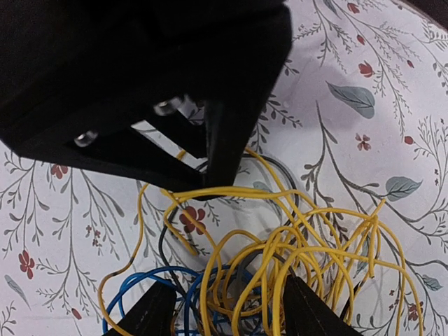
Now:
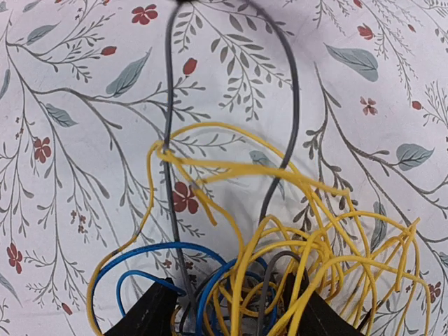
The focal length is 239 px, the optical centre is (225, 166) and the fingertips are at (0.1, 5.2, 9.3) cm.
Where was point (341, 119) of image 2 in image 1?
[337, 154]
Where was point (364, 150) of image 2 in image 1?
[356, 183]
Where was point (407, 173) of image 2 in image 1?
[395, 204]
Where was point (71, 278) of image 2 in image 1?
[83, 287]
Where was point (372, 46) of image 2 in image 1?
[371, 84]
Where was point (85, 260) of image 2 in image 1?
[97, 270]
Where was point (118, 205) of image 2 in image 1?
[132, 223]
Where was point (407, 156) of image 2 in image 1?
[395, 188]
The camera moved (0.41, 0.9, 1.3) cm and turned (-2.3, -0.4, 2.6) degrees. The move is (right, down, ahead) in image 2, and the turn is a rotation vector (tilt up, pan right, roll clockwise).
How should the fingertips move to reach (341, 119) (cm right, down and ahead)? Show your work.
In image 1: (337, 154)
Lens distortion: too large to triangulate
Depth by eye: about 10.5 cm
Right of the camera: about 5.7 cm
Down from the camera: about -2.3 cm
Offset = (right, down, depth) - fingertips = (5.7, -2.3, 10.5) - (0.1, 5.2, 9.3) = (5.6, -7.5, 1.2) cm
Would the fingertips close on that exact spot? no
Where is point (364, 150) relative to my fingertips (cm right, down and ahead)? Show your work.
In image 1: (356, 183)
Lens distortion: too large to triangulate
Depth by eye: about 10.4 cm
Right of the camera: about 6.9 cm
Down from the camera: about -0.8 cm
Offset = (right, down, depth) - fingertips = (6.9, -0.8, 10.4) - (0.1, 5.2, 9.3) = (6.8, -6.0, 1.1) cm
Would the fingertips close on that exact spot? no
